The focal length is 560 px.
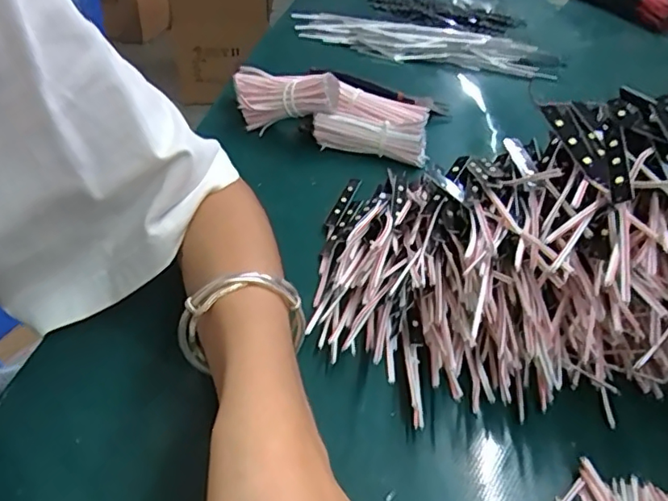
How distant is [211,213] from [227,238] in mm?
22

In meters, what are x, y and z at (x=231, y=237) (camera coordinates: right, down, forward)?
(-0.051, -0.006, 0.275)

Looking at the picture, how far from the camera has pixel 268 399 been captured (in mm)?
188

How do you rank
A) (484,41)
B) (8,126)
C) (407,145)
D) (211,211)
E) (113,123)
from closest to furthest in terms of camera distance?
(8,126) < (113,123) < (211,211) < (407,145) < (484,41)

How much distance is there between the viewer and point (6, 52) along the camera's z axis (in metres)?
0.210

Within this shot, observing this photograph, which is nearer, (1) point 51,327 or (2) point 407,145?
(1) point 51,327

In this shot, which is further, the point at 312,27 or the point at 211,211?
the point at 312,27

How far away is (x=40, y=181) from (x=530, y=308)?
24.1 centimetres

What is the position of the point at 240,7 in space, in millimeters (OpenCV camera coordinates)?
(-343, -883, 2011)

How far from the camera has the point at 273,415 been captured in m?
0.183

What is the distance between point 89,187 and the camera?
255 mm

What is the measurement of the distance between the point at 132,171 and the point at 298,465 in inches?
6.37

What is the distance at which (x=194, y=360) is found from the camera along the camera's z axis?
257mm

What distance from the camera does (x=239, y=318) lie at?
0.728 ft

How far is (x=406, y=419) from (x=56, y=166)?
204mm

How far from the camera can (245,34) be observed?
201.0 cm

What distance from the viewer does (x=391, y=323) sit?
31.7cm

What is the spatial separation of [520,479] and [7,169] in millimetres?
270

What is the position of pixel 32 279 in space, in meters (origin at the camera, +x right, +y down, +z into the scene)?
(-0.165, 0.016, 0.294)

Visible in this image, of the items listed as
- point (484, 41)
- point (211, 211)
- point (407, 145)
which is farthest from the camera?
point (484, 41)

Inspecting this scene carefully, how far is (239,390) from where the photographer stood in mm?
186

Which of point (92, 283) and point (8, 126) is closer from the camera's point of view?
point (8, 126)

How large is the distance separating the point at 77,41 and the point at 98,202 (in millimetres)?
73
